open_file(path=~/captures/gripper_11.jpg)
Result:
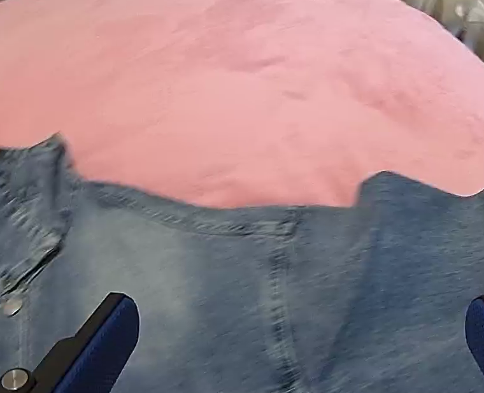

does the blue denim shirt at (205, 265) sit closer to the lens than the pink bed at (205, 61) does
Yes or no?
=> yes
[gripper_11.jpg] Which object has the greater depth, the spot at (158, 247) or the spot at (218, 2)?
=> the spot at (218, 2)
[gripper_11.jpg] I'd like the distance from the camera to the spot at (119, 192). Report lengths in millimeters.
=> 351 mm
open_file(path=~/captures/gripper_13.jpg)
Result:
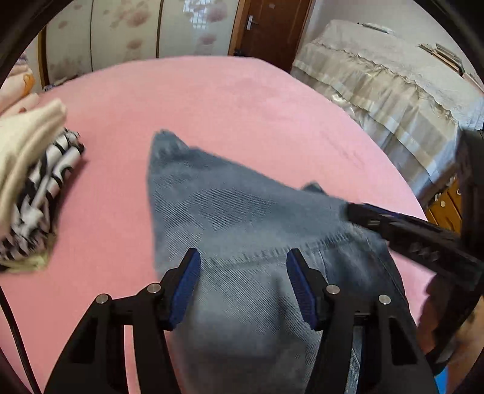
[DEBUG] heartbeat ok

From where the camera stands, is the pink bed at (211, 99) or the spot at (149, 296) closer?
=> the spot at (149, 296)
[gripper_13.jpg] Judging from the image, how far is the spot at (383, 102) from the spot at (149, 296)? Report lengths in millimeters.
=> 1202 mm
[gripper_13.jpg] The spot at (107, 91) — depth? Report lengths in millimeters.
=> 503 mm
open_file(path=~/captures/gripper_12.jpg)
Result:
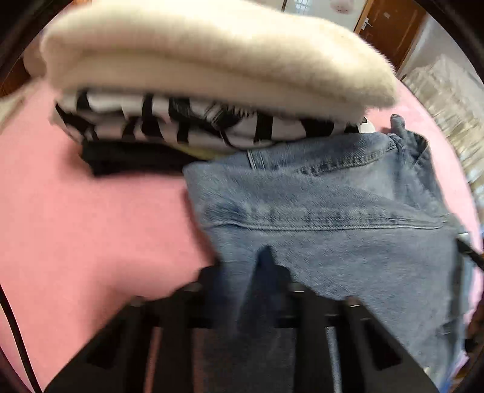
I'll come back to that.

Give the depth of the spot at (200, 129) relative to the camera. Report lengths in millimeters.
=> 119 mm
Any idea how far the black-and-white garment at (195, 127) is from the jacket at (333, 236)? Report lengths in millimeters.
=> 129 mm
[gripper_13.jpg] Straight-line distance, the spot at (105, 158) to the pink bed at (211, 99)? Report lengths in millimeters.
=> 339 mm
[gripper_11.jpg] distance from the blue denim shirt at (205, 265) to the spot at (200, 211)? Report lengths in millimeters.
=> 60 mm
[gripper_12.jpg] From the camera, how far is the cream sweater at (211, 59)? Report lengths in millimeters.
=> 76 mm
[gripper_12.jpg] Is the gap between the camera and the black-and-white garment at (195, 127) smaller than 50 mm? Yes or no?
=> no
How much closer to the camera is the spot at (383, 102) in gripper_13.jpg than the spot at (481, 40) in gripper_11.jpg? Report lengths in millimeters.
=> 230 mm
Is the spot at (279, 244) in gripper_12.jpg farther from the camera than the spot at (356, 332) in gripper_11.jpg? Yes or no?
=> no
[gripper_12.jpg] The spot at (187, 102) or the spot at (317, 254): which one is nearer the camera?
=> the spot at (187, 102)
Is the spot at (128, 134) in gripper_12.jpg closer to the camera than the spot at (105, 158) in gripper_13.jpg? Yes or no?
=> yes
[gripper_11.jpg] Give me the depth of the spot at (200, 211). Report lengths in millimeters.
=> 338 mm
